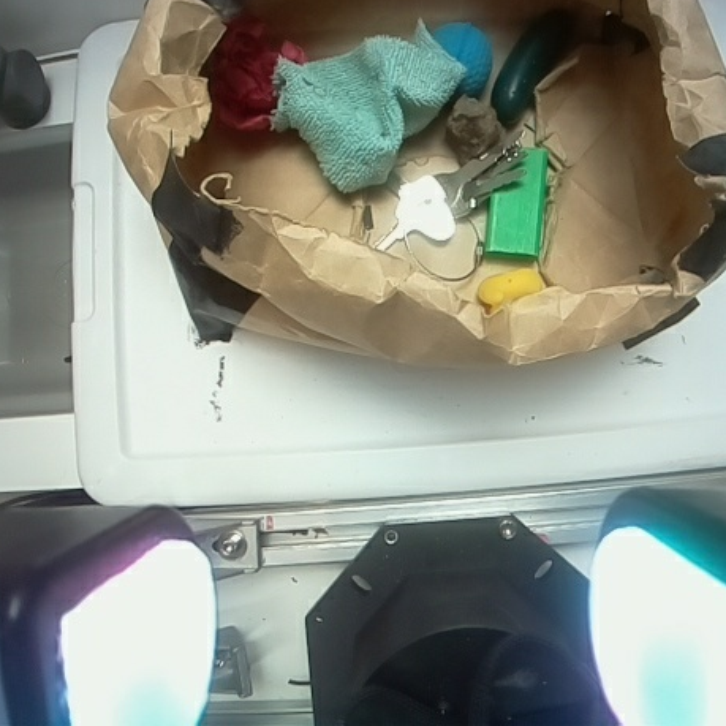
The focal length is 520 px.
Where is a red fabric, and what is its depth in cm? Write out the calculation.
Location: (244, 73)
Opposite edges: (223, 125), (270, 37)
Apparent size = √((270 - 223)² + (125 - 37)²) = 100 px
Physical size ≈ 5.1 cm
Distance = focal length · physical size / apparent size = 520 · 5.1 / 100 = 26.5 cm
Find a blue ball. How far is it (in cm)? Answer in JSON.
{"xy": [462, 48], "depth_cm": 26.5}
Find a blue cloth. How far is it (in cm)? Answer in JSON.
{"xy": [363, 100], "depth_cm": 26.5}
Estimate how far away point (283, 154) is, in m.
0.295
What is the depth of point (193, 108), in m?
0.206
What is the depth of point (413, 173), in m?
0.297
